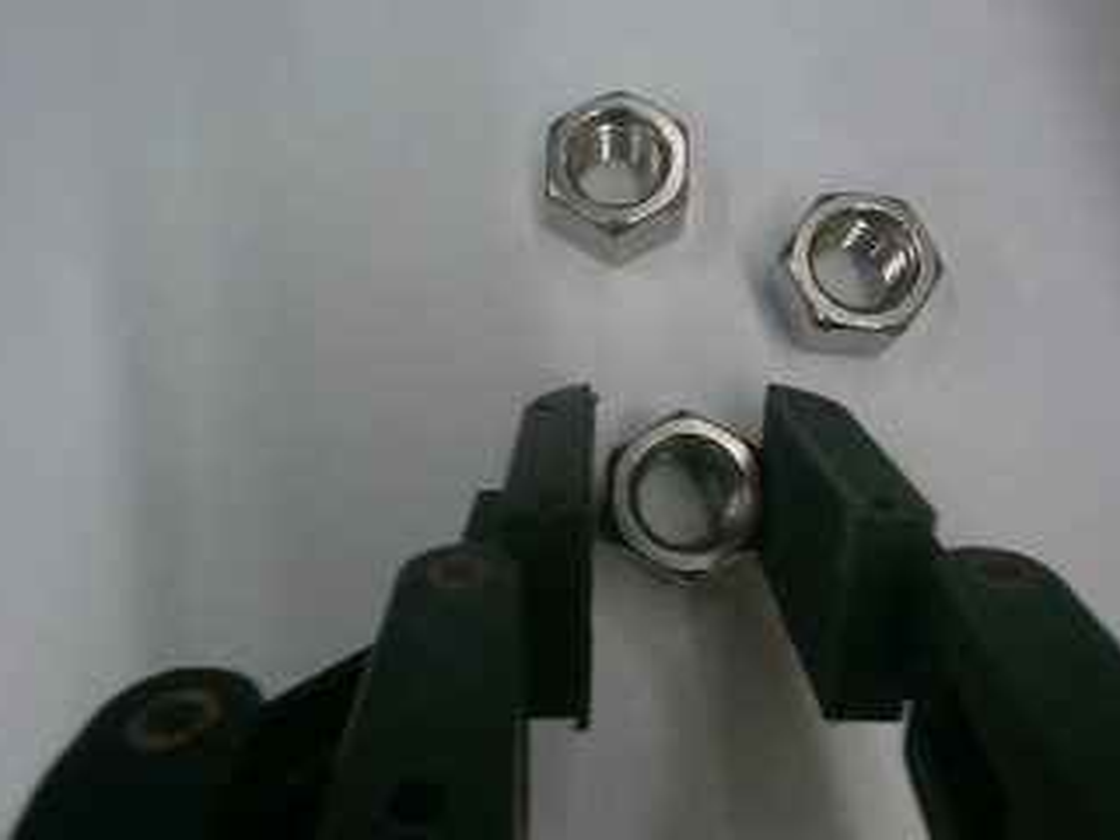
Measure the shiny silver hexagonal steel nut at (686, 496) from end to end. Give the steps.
True size ≈ 2.1 cm
Opposite edges: (686, 414), (686, 582)
Size in the image = 582 − 414 = 168 px
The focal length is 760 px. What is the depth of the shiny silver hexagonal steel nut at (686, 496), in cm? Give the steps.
Distance from the camera = focal length × true size ÷ size in the image = 760 × 2.1 ÷ 168 = 9.5 cm
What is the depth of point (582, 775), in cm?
10.3
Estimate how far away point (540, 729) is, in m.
0.104
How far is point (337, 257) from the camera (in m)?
0.119
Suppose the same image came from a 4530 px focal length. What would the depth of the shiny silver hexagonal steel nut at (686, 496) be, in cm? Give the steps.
Distance from the camera = focal length × true size ÷ size in the image = 4530 × 2.1 ÷ 168 = 56.6 cm
